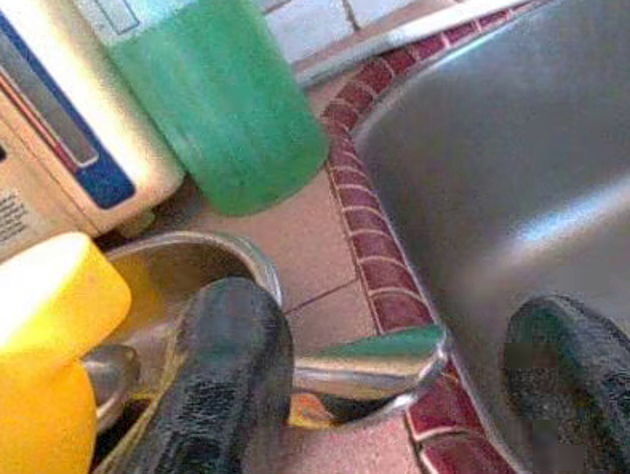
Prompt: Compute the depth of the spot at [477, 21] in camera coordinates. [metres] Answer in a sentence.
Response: The estimated depth of the spot at [477, 21] from the camera is 0.355 meters.

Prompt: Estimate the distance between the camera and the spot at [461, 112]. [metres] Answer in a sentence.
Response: The spot at [461, 112] appears at a camera distance of 0.359 meters.

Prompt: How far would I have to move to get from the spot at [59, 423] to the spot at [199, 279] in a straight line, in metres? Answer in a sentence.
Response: The 3D distance between the spot at [59, 423] and the spot at [199, 279] comes to 0.090 meters.

